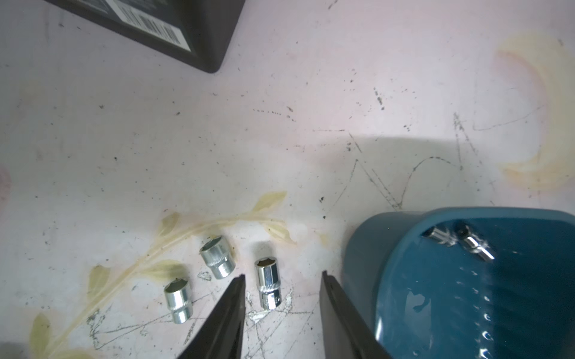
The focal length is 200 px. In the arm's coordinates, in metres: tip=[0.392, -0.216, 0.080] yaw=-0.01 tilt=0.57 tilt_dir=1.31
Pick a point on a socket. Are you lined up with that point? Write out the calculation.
Socket: pixel (268, 287)
Where the gripper would land: (270, 250)
Gap right in the image ≈ -0.003 m
Gap up in the image ≈ -0.020 m
Image right, in the arm's axes = (cos(yaw), sin(yaw)) = (cos(-0.01), sin(-0.01)) = (1.000, -0.010)
Image up, in the arm's axes = (-sin(yaw), cos(yaw)) = (0.010, 1.000)
Move = gap right × image right + gap up × image up = -0.003 × (1.000, -0.010) + (-0.020) × (0.010, 1.000) = (-0.003, -0.020) m
Goal = tip + move = (0.392, -0.216) + (-0.003, -0.020) = (0.389, -0.236) m
Length of the move = √((-0.003)² + (-0.020)²) = 0.02022 m
Lined up (within 0.02 m)? 0.02022 ≥ 0.02, so no
